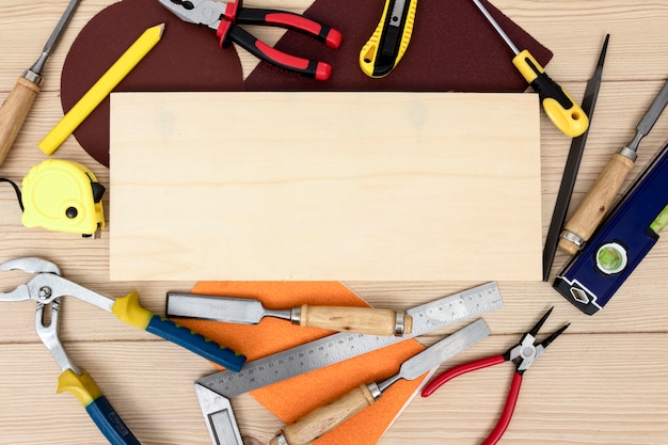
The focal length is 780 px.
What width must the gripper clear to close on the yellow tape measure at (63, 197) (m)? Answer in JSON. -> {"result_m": 0.081}
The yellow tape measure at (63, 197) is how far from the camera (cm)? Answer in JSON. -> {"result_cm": 73.0}
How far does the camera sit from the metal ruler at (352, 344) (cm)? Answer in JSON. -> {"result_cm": 77.1}
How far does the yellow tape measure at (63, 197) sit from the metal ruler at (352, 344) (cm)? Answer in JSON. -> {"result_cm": 30.9}
